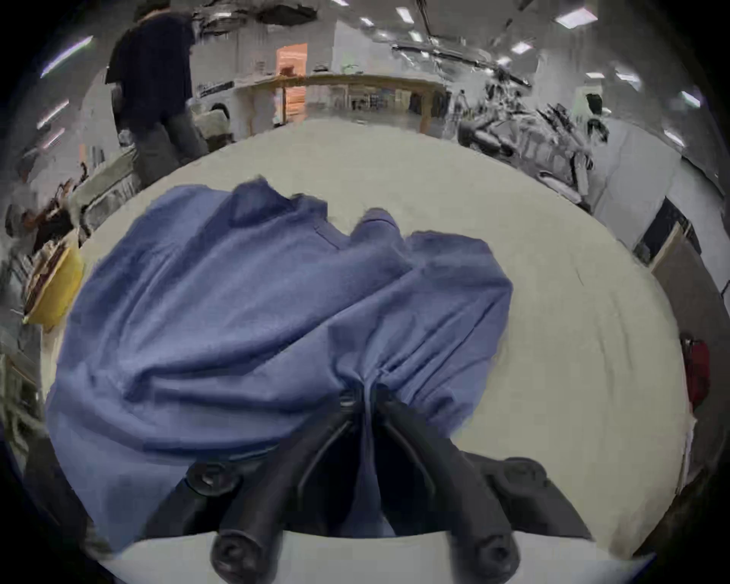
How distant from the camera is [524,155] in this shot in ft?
9.284

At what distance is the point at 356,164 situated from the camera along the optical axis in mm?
322

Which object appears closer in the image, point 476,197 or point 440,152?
point 476,197

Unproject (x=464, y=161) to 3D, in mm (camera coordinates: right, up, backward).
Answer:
(252, 338, -450)

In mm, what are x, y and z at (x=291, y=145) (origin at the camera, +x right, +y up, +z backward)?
(-164, 329, -392)

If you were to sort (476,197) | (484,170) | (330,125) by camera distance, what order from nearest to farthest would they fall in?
1. (476,197)
2. (484,170)
3. (330,125)

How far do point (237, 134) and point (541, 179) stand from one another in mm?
3234

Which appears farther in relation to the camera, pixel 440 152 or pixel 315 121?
pixel 315 121

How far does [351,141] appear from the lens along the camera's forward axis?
427mm

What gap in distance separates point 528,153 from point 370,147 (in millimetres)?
4430

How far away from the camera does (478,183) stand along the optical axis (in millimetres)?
347

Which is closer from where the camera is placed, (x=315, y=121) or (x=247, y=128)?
(x=315, y=121)

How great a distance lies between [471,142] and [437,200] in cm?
342.1

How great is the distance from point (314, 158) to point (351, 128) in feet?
1.103

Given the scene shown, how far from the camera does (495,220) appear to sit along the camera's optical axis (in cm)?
26.1

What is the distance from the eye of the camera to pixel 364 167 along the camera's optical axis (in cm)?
31.5

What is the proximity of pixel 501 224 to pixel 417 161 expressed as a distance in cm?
21.6

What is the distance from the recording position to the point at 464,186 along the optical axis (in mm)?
322

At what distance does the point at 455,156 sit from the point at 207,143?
1645mm

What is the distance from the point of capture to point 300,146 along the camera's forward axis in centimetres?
38.5

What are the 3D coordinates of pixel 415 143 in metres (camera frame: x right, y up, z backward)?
(0.135, 0.402, -0.484)

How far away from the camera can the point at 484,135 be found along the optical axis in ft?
7.614

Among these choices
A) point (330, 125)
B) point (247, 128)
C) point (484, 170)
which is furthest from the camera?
point (247, 128)
